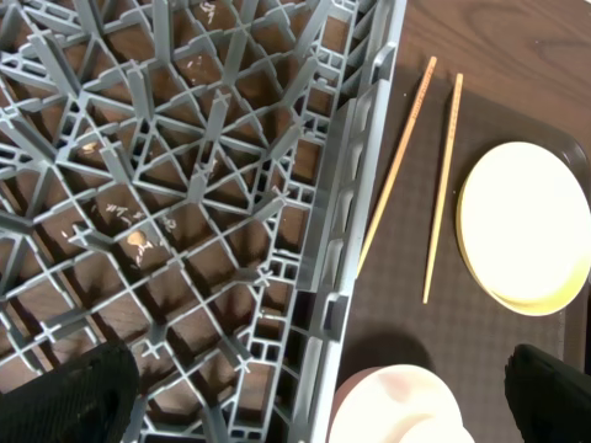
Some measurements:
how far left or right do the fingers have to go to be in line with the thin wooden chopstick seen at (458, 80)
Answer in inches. Roughly 5.7 in to the right for the thin wooden chopstick seen at (458, 80).
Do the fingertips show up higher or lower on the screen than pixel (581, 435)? The fingertips are higher in the image.
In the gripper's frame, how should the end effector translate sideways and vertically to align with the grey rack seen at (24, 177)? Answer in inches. The sideways and vertical offset from the gripper's axis to the grey rack seen at (24, 177) is 8.4 in to the left and 1.0 in down.
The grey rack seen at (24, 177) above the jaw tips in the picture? Yes.
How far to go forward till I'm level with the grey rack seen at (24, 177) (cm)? About 19.8 cm.
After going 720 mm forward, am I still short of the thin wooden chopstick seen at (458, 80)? No
